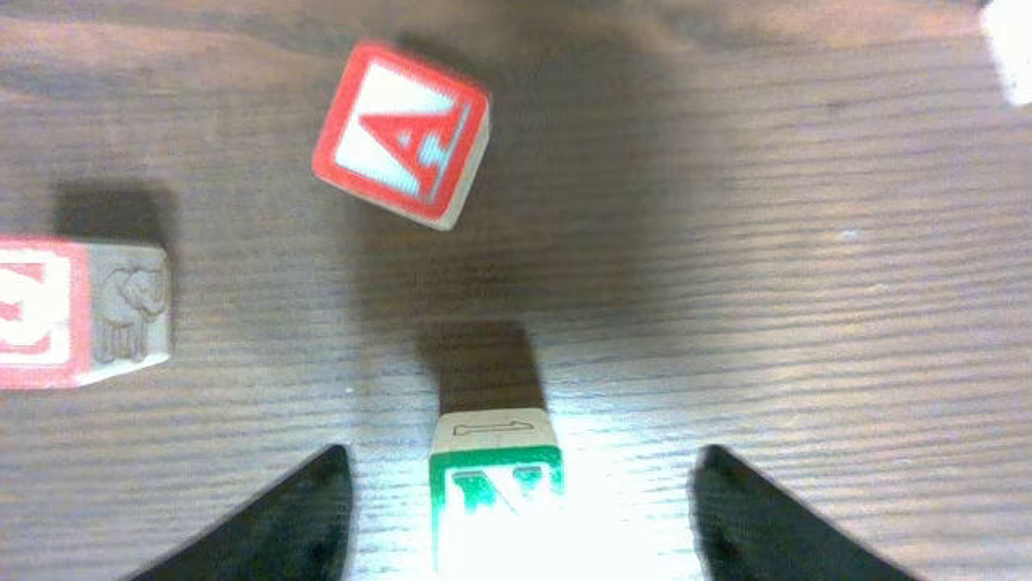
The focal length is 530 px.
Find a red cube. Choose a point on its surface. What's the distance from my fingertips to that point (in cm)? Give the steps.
Where the fingertips would meet: at (515, 476), depth: about 9.5 cm
Red cube: at (73, 315), depth: about 10.8 cm
Ahead = object depth - fingertip depth = 10.8 - 9.5 = 1.3 cm
Right of the fingertips: about -9.2 cm
Down from the fingertips: about -2.9 cm
Total distance = sqrt(ahead^2 + right^2 + down^2) = sqrt(1.3^2 + (-9.2)^2 + (-2.9)^2) = 9.7 cm
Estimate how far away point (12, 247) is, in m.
0.106
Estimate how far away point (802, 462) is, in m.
0.151
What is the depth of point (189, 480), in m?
0.140
